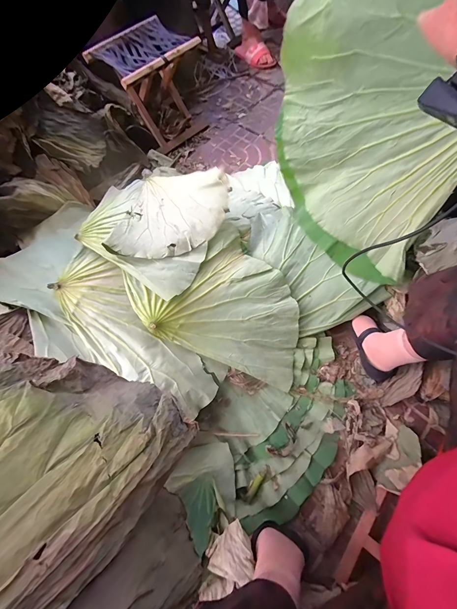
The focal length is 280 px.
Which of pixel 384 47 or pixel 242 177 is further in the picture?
pixel 242 177

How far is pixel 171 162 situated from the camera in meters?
1.052

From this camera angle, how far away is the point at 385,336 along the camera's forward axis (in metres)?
0.597

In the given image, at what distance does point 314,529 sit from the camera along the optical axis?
0.570 meters

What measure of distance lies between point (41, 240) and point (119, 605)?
788mm

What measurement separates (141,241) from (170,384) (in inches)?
13.61

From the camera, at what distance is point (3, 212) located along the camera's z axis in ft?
2.402

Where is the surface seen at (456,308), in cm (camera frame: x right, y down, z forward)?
(32.9, 0.6, 39.8)

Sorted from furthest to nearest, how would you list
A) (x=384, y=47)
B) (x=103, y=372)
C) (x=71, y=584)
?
(x=384, y=47), (x=103, y=372), (x=71, y=584)

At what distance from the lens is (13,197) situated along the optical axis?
2.322 ft

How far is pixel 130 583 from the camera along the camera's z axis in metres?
0.261

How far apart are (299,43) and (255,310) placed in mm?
542

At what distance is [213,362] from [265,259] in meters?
0.295

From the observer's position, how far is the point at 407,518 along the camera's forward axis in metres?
0.271

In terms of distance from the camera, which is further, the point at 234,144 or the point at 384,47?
the point at 234,144

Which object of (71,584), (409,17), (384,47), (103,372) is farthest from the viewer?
(384,47)

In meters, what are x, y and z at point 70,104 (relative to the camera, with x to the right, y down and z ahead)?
(-0.471, -0.595, 0.818)

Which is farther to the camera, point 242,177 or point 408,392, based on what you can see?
point 242,177

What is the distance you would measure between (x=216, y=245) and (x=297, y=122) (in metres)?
0.341

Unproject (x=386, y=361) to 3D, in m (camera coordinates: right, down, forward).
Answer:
(0.354, 0.128, 0.616)

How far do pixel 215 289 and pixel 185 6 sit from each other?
1.207 metres

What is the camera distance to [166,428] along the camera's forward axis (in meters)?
0.320

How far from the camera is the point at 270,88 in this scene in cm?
118.7
